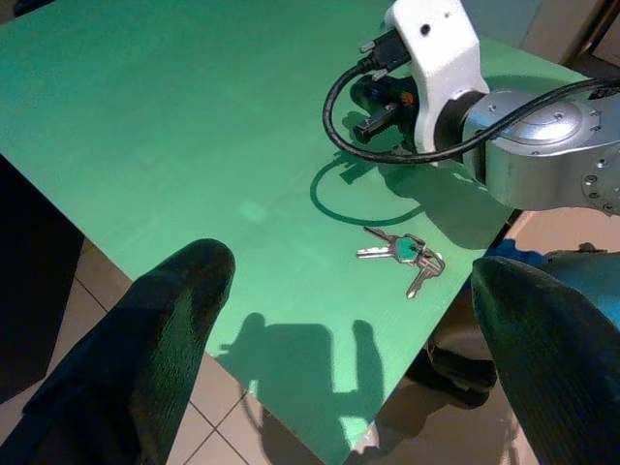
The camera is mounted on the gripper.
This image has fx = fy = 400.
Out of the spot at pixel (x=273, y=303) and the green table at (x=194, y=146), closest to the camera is the spot at pixel (x=273, y=303).
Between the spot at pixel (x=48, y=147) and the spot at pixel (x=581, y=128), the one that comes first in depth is the spot at pixel (x=581, y=128).
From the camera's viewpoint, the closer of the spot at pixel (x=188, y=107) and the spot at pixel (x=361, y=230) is the spot at pixel (x=361, y=230).
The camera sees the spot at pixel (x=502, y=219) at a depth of 12.7 inches.
